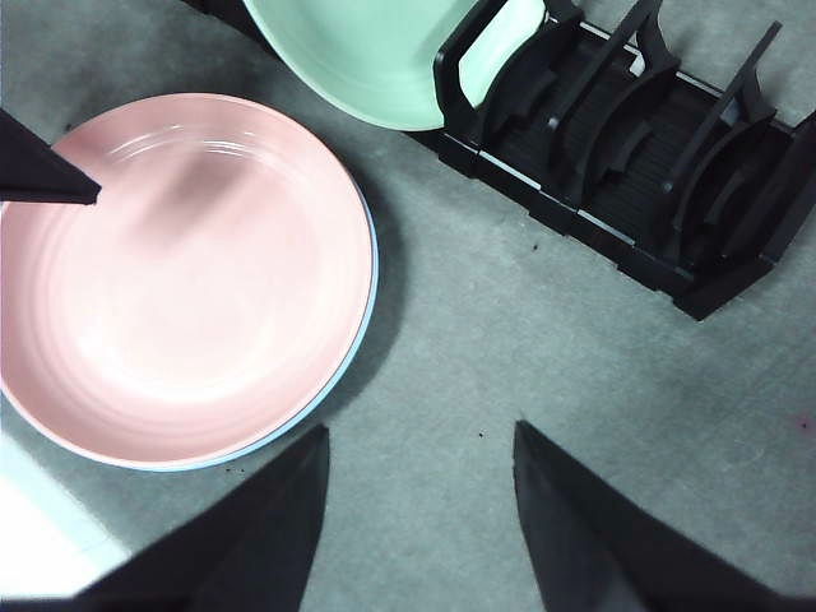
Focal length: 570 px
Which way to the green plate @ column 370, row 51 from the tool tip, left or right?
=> Left!
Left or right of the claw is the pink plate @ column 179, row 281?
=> It's left for the pink plate @ column 179, row 281.
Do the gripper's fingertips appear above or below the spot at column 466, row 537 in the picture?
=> The gripper's fingertips appear above the spot at column 466, row 537 in the picture.
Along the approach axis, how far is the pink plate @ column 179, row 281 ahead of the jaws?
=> 20.2 centimetres from the fingertips.
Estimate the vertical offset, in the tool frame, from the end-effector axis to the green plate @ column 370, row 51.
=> Go 8.6 centimetres up.
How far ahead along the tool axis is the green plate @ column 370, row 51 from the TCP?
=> Estimated 22.6 centimetres.
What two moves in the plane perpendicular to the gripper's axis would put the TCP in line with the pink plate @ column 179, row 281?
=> It's 13.4 centimetres left and 3.3 centimetres down.
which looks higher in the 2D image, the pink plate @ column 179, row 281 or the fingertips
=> The pink plate @ column 179, row 281 is higher in the 2D image.
